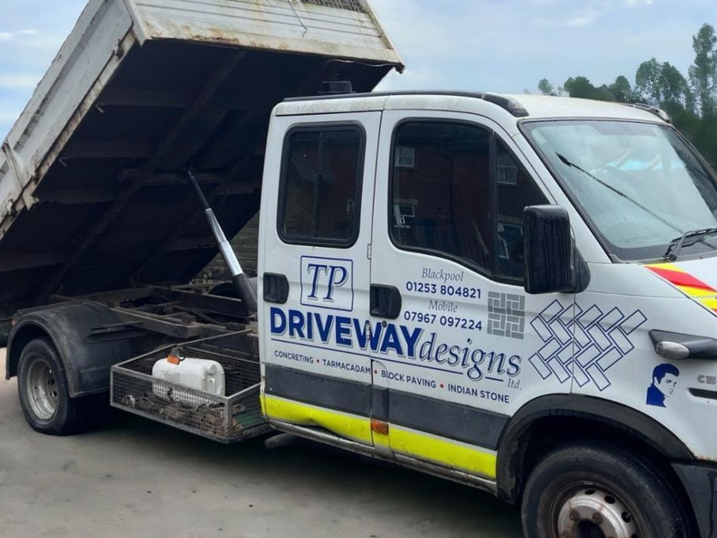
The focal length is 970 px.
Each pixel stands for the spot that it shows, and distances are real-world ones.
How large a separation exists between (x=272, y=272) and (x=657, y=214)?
2.24 m

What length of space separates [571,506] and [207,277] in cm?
528

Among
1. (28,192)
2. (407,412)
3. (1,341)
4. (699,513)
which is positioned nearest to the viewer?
(699,513)

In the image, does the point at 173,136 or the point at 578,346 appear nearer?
the point at 578,346

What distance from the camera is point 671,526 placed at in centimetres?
408

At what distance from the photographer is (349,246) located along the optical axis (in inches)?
205

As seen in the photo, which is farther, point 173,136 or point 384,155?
point 173,136

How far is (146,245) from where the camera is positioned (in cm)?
827

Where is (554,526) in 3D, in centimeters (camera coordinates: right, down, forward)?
(90, 118, 450)

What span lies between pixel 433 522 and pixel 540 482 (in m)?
1.20

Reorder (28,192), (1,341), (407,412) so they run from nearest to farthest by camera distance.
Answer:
(407,412) → (28,192) → (1,341)

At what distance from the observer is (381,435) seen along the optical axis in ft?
17.0

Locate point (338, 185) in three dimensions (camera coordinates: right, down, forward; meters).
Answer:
(-0.11, -0.46, 5.32)

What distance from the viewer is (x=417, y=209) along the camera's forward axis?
4.92 meters

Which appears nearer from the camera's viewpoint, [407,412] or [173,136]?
[407,412]

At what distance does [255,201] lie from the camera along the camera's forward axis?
817cm

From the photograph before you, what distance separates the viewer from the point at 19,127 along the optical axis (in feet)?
22.8

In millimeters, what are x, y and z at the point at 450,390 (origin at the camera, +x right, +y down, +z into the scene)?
(453, 592, 4808)

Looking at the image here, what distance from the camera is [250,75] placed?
6749 mm

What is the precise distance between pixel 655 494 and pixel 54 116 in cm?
459

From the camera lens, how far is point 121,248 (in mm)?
8126

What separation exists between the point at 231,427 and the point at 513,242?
238 centimetres

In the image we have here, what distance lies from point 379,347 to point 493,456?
33.3 inches
